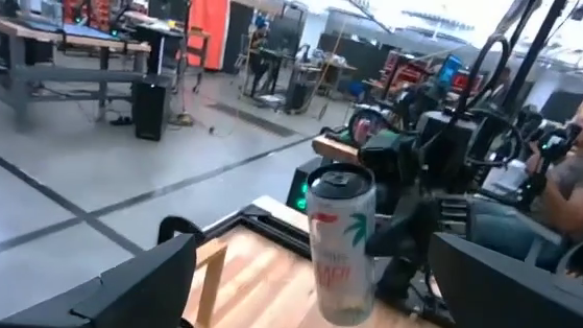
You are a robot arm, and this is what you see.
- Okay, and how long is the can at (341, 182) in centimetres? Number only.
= 15.6
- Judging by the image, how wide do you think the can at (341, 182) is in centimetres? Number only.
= 4.5
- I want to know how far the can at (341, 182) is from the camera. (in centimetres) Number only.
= 27.6
